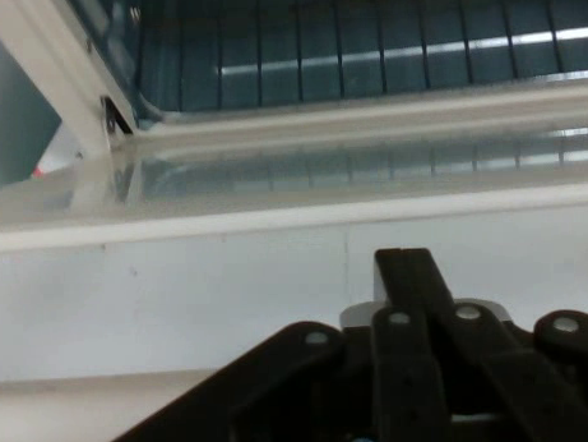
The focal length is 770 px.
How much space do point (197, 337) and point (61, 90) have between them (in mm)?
142

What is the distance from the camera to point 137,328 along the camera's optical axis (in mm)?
413

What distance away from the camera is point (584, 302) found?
14.86 inches

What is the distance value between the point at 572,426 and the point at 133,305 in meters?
0.338

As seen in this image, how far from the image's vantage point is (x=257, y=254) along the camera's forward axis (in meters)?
0.421

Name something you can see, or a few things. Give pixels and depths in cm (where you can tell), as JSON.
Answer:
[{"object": "black linkage", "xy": [429, 406], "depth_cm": 11.3}, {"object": "handle bar", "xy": [46, 418]}]

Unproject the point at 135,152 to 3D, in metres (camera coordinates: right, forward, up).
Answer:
(-0.087, 0.421, 0.037)

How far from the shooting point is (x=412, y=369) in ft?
0.404

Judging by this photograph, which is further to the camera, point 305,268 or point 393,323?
point 305,268

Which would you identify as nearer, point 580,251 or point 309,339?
point 309,339

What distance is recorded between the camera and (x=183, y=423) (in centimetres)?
11.9

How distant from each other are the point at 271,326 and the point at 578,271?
15.6 centimetres

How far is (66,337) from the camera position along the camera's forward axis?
41.8 cm

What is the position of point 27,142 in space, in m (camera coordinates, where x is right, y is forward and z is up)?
(-0.222, 0.643, 0.066)

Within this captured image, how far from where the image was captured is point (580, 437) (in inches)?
4.09

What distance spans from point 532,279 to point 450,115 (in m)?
0.093

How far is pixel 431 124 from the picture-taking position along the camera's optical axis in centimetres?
40.9
